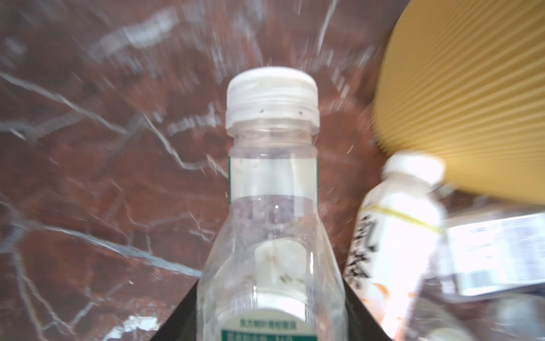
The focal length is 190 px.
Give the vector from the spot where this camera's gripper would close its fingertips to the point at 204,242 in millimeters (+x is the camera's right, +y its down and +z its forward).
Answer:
(-66, 17, 97)

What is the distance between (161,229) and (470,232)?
28.4 centimetres

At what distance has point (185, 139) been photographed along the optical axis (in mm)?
203

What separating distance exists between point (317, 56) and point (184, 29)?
0.16 meters

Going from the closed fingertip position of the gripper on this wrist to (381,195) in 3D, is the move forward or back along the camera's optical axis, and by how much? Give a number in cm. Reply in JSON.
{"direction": "forward", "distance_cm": 7.0}

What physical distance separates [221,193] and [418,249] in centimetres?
17.5

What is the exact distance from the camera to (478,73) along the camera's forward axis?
105 mm

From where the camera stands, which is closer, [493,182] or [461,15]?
[461,15]

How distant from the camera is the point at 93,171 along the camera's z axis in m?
0.19

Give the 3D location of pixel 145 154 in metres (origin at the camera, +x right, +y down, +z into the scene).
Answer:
(-0.131, -0.015, 0.199)

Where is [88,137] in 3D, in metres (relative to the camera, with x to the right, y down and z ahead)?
(-0.190, -0.031, 0.198)

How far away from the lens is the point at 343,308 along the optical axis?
6.9 cm

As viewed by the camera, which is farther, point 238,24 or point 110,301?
point 238,24

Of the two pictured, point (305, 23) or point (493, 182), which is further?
point (305, 23)

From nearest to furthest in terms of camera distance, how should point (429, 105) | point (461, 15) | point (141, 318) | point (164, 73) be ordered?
point (461, 15)
point (429, 105)
point (141, 318)
point (164, 73)

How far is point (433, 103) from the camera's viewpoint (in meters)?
0.14

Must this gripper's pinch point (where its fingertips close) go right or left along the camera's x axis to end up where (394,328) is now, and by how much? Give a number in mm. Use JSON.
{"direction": "right", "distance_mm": 90}

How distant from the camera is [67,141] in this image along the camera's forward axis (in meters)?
0.20

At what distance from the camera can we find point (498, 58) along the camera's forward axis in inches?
3.74

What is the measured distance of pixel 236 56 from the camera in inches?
8.54

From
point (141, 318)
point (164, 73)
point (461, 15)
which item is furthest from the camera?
point (164, 73)

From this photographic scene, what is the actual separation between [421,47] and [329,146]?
0.10 metres

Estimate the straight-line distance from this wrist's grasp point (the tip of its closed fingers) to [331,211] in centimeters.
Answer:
12.6

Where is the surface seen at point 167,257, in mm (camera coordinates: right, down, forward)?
(-102, 81, 188)

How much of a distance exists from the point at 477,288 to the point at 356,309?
17.7cm

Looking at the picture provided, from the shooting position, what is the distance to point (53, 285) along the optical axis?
0.590ft
